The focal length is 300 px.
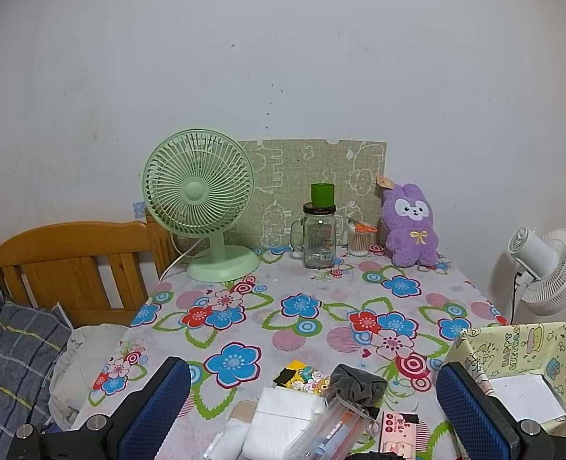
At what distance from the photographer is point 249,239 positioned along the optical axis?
0.800m

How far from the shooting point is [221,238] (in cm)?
67.7

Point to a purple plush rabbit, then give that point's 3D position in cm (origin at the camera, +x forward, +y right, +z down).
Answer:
(409,227), at (65.6, 29.4, -1.3)

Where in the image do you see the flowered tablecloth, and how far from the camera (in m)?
(261, 319), 0.495 m

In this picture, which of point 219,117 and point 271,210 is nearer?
point 219,117

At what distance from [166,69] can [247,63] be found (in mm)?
209

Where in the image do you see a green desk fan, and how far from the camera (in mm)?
(200, 197), 528 mm

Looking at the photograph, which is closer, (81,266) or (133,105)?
(133,105)

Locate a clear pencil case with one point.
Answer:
(334, 435)

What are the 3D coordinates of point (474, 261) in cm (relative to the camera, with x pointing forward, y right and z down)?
(81.2, 61.2, 8.2)

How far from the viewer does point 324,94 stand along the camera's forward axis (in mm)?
681

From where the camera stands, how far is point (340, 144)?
722mm

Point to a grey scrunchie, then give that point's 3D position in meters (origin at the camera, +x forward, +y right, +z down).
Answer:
(357, 384), at (0.260, 0.072, 0.152)

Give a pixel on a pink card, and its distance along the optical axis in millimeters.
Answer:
(399, 435), 246 millimeters

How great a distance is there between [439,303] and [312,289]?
254mm

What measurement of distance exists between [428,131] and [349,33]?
0.330 metres

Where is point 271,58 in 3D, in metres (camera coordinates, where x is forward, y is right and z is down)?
(0.650, -0.037, -0.425)

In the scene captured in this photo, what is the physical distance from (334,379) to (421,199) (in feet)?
1.867

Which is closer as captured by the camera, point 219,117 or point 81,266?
point 219,117

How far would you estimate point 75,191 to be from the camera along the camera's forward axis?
73.8cm

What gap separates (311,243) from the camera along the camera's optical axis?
25.70 inches

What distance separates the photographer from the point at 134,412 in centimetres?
7.0

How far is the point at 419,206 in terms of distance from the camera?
68.2cm
